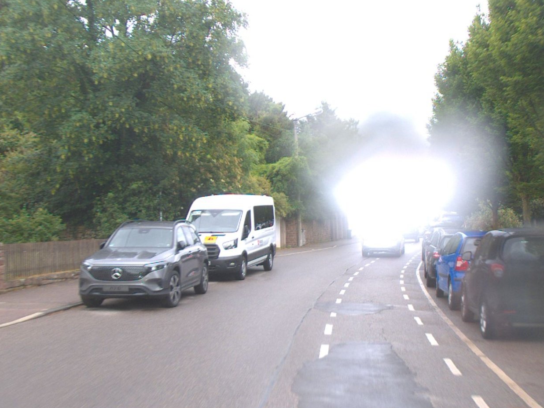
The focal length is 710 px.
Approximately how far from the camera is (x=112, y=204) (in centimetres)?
2627

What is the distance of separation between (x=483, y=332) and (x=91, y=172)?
18.7m

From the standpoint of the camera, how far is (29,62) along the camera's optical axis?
84.6 feet

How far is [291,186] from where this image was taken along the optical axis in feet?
161

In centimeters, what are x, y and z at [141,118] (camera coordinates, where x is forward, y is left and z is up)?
(2419, 438, 272)

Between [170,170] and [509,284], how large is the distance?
19.1m

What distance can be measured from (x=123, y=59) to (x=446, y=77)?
10273 millimetres

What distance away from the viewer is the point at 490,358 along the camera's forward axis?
847cm

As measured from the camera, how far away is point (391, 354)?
8768mm

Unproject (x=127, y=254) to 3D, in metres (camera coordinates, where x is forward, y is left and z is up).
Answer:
(13.64, 2.73, -0.91)

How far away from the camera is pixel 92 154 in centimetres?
2431

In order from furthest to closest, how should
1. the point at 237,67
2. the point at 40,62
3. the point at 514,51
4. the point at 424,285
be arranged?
the point at 237,67
the point at 40,62
the point at 424,285
the point at 514,51

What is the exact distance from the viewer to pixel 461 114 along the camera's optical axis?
2270cm

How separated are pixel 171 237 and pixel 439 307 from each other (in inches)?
239

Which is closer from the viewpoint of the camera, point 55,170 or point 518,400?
point 518,400

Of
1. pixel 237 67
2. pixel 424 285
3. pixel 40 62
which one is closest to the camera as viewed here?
pixel 424 285

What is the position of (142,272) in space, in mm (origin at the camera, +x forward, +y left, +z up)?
(13568, 2441, -1236)

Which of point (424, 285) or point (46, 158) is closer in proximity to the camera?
point (424, 285)

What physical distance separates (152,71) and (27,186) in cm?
830

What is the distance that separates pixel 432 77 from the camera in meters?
20.7

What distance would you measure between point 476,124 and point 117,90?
1263 centimetres

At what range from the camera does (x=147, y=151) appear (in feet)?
86.7

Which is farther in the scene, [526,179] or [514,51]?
[526,179]
